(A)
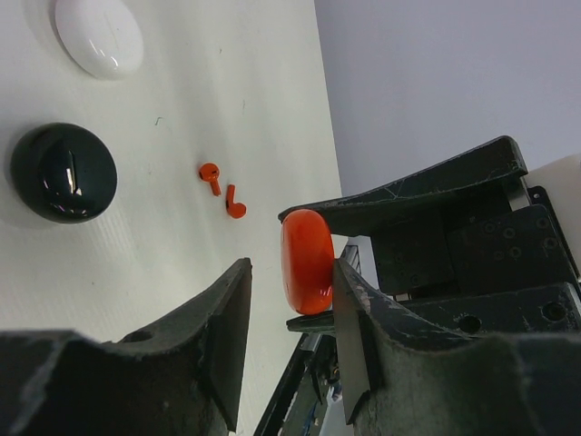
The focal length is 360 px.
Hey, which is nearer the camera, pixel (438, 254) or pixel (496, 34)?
Pixel (438, 254).
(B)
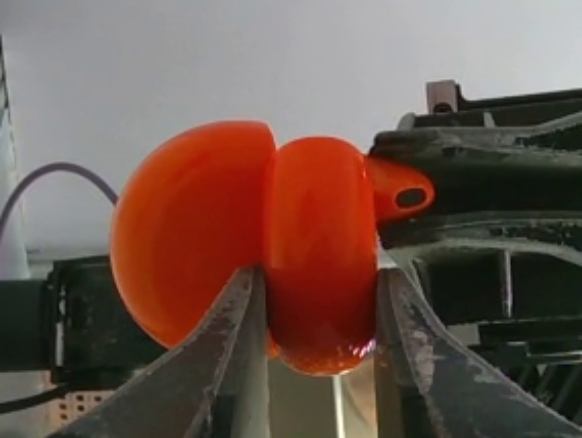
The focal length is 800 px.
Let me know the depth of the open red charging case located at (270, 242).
About 5.3 in.
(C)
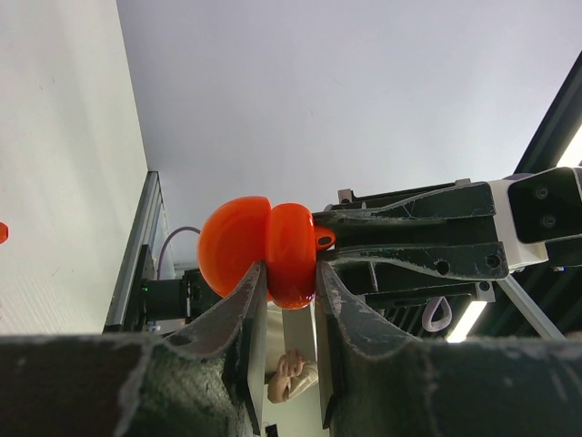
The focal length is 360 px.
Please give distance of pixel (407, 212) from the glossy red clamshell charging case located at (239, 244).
About 3.9 in.
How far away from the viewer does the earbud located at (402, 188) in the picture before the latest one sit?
About 6.1 in.
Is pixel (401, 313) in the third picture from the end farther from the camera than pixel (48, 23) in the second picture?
Nope.
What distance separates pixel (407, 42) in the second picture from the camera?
About 31.7 in.
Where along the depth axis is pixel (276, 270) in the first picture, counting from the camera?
About 16.6 in.
